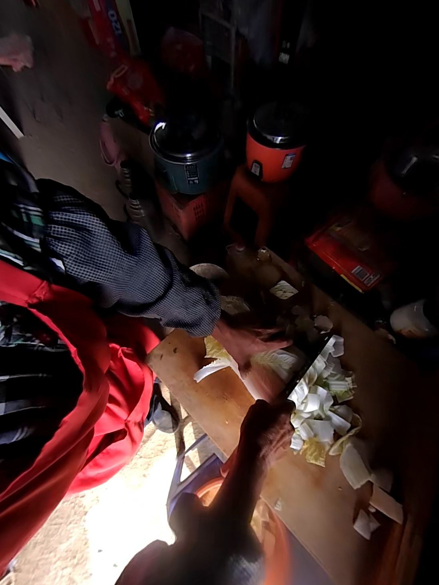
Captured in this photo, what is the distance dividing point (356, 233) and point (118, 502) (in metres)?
1.481

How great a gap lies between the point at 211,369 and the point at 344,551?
13.99 inches

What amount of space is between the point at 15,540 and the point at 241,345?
30.7 centimetres

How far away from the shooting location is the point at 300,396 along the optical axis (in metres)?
0.396

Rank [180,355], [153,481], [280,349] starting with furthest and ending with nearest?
[153,481] → [180,355] → [280,349]

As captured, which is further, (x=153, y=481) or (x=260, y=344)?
(x=153, y=481)

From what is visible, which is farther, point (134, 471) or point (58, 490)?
point (134, 471)

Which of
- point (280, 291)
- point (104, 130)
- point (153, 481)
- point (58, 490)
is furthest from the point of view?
point (104, 130)

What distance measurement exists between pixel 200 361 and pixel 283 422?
7.61 inches

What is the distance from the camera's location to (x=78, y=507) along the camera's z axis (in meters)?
1.024

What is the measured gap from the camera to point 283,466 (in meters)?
0.403

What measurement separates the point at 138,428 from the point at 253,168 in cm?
97.1

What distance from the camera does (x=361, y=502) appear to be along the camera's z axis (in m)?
0.385

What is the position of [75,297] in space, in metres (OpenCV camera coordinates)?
(-0.153, 0.006, 0.238)

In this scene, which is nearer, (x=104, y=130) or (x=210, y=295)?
(x=210, y=295)

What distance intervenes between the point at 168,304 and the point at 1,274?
0.618ft

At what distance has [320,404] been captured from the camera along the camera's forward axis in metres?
0.415

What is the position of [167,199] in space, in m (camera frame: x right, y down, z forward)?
(-0.307, -0.549, 1.330)

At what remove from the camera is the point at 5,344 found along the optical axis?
166 mm

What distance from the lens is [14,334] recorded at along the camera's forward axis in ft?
0.559

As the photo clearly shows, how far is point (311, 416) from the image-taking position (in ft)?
1.377

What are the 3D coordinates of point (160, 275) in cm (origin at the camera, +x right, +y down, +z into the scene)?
(-8.5, -2.5, 32.5)

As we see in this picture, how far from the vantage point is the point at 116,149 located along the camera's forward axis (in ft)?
4.906
